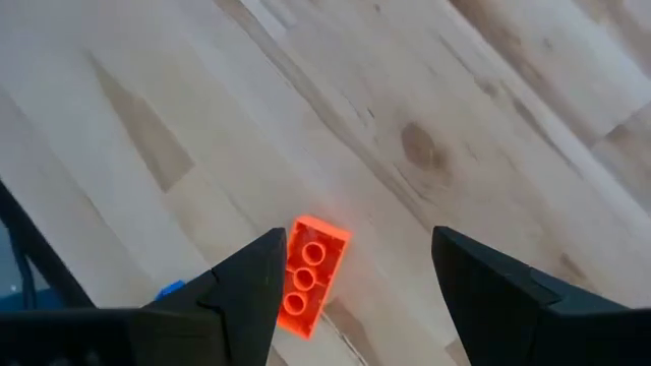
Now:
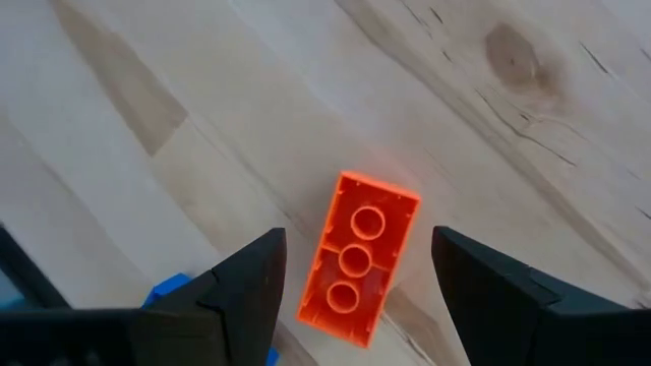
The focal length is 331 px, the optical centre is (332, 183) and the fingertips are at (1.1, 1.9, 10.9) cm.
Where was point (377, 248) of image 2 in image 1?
[318, 271]
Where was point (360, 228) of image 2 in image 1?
[308, 257]
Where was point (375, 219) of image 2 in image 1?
[318, 251]
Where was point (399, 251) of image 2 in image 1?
[332, 274]
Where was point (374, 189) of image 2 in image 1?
[317, 231]
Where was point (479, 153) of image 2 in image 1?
[394, 207]
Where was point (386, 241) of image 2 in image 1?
[324, 267]
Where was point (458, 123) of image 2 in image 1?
[381, 186]
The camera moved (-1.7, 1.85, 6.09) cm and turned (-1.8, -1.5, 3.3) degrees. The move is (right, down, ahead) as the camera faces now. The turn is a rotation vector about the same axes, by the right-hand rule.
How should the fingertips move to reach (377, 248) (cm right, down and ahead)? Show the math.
Same point in image 1: (318, 271)
Lens distortion: small
Corrected for the turn = (318, 271) rotated by (1.8, 1.5, -3.3) degrees = (331, 260)
Shift in x = 331 - 377 = -46 px
Pixels from centre = 331 - 332 = -1 px
Depth = (focal length * move right - pixels from centre * move ahead) / shift = (331 * (-1.7) - (-1) * 6.09) / (-46) = (-562.7 - (-6.09)) / (-46) = -556.61 / (-46) = 12.1 cm
Right of the camera = (x - centre x) * depth / focal length = (377 - 332) * 12.1 / 331 = 1.6 cm
Down from the camera = (y - centre y) * depth / focal length = (248 - 183) * 12.1 / 331 = 2.4 cm
From the fingertips = (right, down, depth) - fingertips = (1.6, 2.4, 12.1) - (1.1, 1.9, 10.9) = (0.5, 0.5, 1.2) cm
Between the fingers? maybe
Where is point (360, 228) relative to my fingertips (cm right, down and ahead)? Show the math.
Same point in image 1: (308, 257)
Lens distortion: small
Corrected for the turn = (308, 257) rotated by (1.8, 1.5, -3.3) degrees = (321, 247)
Shift in x = 321 - 360 = -39 px
Pixels from centre = 321 - 332 = -11 px
Depth = (focal length * move right - pixels from centre * move ahead) / shift = (331 * (-1.7) - (-11) * 6.09) / (-39) = (-562.7 - (-66.99)) / (-39) = -495.71 / (-39) = 12.7 cm
Right of the camera = (x - centre x) * depth / focal length = (360 - 332) * 12.7 / 331 = 1.1 cm
Down from the camera = (y - centre y) * depth / focal length = (228 - 183) * 12.7 / 331 = 1.7 cm
From the fingertips = (right, down, depth) - fingertips = (1.1, 1.7, 12.7) - (1.1, 1.9, 10.9) = (0.0, -0.2, 1.8) cm
Between the fingers? no
